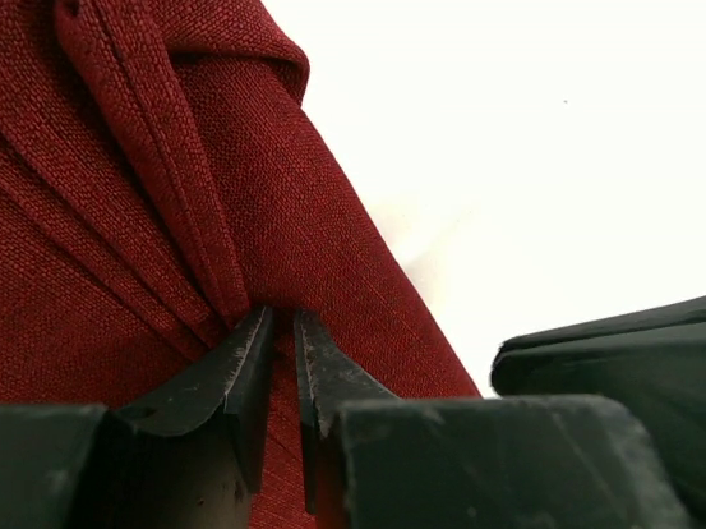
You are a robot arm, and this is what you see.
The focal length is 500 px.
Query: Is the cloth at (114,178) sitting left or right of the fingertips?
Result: left
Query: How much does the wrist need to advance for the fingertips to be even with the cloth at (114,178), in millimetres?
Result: 6 millimetres
